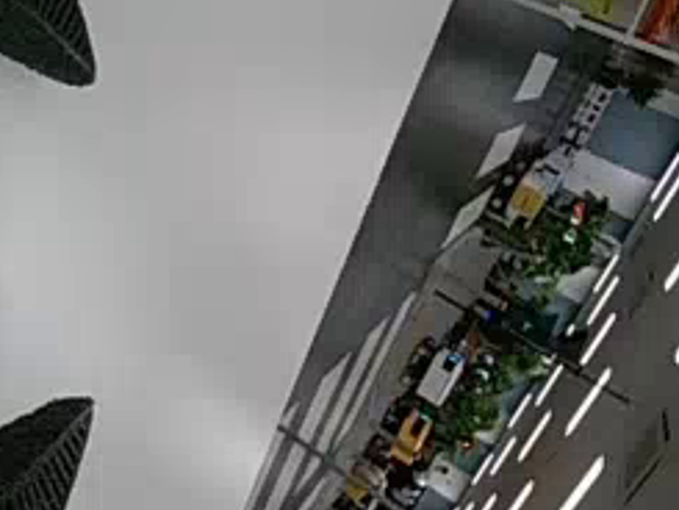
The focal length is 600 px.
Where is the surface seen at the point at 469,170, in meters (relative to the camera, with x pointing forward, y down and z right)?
(5.827, -0.825, 1.263)

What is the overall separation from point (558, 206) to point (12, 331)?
9090 mm

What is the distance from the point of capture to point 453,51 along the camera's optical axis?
3541mm

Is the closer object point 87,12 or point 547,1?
point 87,12

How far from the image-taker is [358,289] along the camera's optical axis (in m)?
4.306

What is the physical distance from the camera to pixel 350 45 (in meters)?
0.411

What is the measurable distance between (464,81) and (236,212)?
3.971 metres

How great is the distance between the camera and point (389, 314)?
5.708 metres

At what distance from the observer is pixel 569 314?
8.692 m

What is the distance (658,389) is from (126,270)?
21.382 feet

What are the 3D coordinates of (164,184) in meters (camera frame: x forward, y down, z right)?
(0.310, -0.037, -0.091)

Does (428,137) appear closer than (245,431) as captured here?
No

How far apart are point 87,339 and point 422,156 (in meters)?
3.886

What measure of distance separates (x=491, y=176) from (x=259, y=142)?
7.055 m

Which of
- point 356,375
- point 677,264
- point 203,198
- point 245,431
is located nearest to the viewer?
point 203,198

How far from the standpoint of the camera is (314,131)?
1.413ft

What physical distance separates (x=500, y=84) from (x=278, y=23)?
5.138 meters

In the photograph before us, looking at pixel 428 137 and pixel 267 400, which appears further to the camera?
pixel 428 137

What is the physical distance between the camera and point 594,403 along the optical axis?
24.545ft

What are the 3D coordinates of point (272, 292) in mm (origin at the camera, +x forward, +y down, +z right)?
(522, 32, -58)

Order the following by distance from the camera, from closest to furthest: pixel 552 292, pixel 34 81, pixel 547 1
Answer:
pixel 34 81 → pixel 547 1 → pixel 552 292

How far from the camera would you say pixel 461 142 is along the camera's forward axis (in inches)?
194.29

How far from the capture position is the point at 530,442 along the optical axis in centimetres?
842.6
